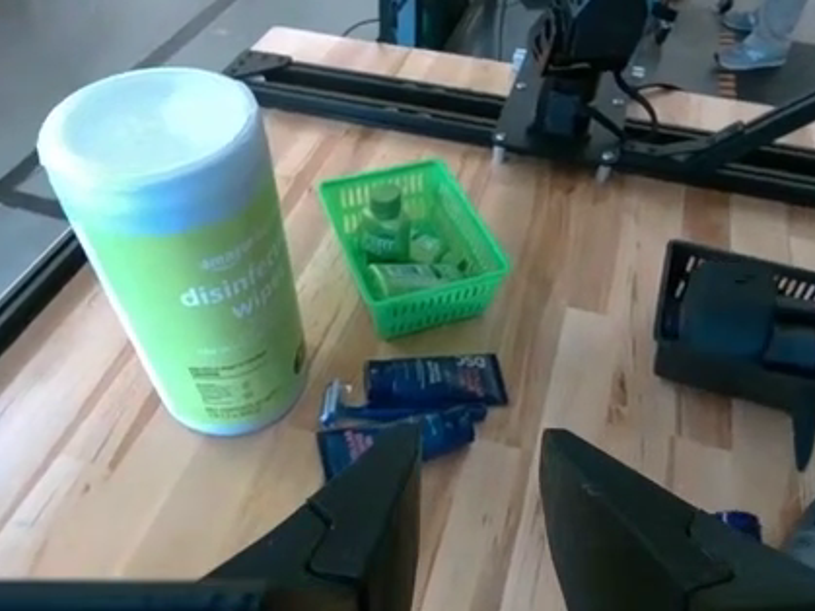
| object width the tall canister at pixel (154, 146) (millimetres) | 102 |
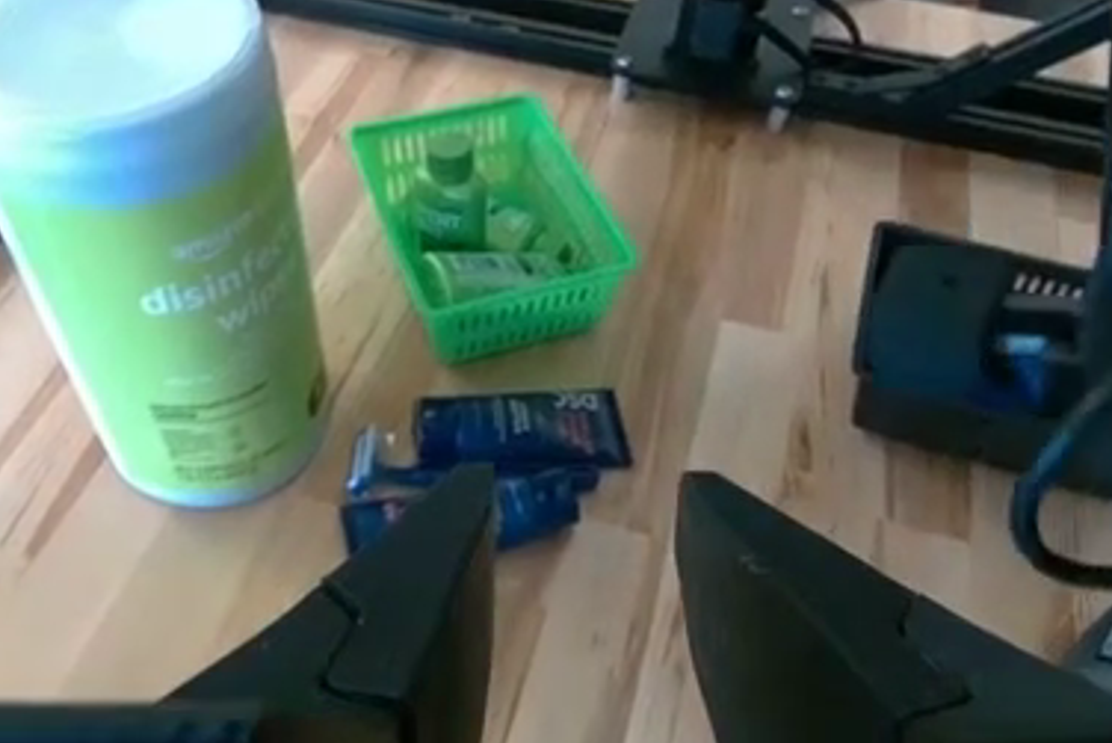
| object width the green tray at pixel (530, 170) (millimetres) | 111 |
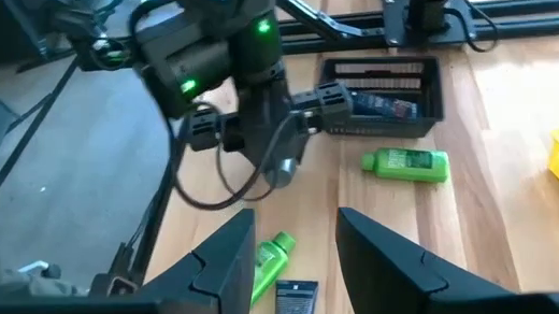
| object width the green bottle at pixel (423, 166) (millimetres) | 36 |
